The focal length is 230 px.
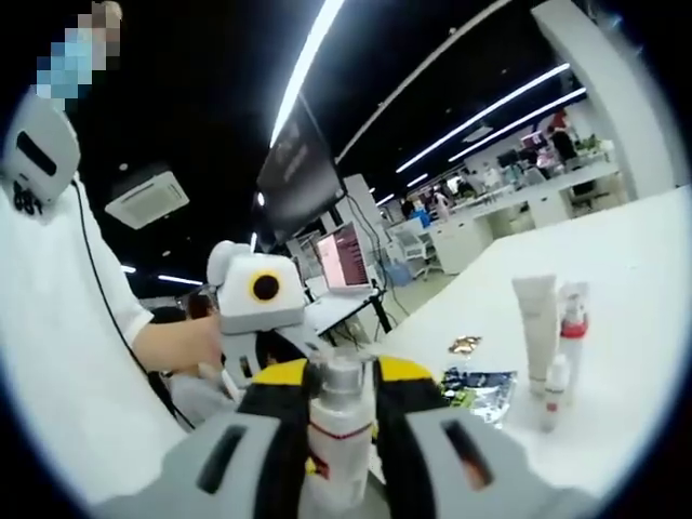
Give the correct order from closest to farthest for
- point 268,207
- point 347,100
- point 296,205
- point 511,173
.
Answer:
1. point 296,205
2. point 268,207
3. point 347,100
4. point 511,173

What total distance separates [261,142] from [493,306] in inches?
114.02

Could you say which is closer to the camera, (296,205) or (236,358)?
(236,358)

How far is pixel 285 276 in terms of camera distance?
0.594 feet

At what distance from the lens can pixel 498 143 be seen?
3804 millimetres

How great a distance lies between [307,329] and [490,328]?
44.4cm

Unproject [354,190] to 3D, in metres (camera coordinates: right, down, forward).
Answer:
(0.237, -1.560, 5.064)

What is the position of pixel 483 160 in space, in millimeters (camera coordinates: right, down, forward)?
(3261, -2286, 4193)

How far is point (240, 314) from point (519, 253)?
94.8 cm

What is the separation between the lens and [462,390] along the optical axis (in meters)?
0.298

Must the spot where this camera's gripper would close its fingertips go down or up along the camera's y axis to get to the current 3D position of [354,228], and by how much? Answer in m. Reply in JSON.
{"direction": "up", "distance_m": 0.151}

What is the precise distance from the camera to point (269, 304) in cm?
17.8

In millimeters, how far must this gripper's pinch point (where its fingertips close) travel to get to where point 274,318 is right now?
91

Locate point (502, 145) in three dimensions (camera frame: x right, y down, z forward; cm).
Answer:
(360.9, -258.1, 375.3)

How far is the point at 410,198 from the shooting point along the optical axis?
515.6 cm

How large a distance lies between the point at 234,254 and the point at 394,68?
9.793ft

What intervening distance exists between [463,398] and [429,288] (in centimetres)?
283.6

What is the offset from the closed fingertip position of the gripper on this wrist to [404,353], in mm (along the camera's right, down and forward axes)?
(144, 185, 400)

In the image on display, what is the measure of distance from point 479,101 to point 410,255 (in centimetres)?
340.4

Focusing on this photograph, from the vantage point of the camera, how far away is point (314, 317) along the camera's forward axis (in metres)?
0.762

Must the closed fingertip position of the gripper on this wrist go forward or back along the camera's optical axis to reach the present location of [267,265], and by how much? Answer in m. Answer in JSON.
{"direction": "forward", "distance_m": 0.046}

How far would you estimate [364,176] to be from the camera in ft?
17.490

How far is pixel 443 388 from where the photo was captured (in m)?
0.330

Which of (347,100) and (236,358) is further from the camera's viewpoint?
(347,100)

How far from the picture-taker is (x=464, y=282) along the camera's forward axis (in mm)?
766

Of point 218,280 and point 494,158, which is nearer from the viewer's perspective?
point 218,280

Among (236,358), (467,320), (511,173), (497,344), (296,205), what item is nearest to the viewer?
(236,358)
